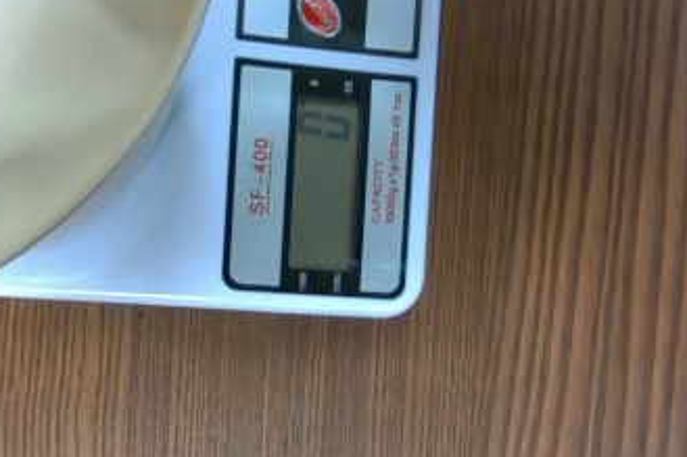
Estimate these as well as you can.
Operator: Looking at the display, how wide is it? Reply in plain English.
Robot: The estimated width of the display is 1.9 cm.
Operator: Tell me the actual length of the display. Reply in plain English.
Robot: The physical length of the display comes to roughly 5.1 cm.
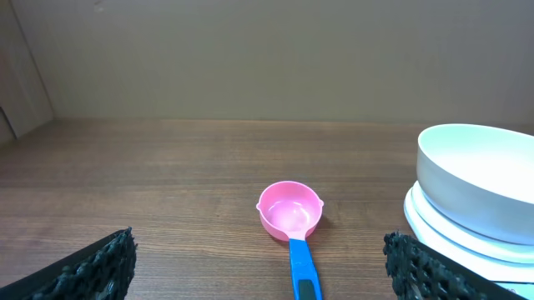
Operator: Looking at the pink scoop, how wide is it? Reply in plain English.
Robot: The estimated width of the pink scoop is 7.5 cm.
